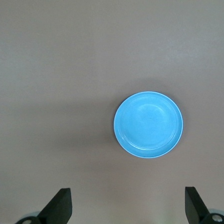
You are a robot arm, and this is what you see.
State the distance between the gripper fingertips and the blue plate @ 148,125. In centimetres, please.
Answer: 41 cm away.
